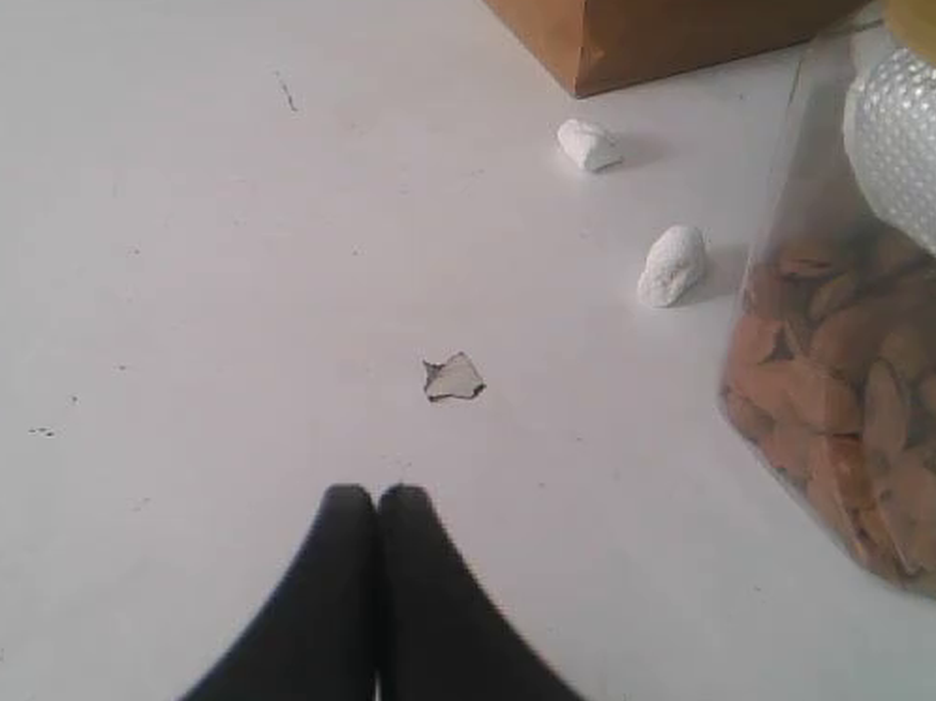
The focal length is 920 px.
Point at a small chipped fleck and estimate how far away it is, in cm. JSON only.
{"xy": [455, 378], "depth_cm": 31.9}
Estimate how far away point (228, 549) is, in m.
0.273
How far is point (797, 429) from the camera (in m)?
0.254
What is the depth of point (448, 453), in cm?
29.4
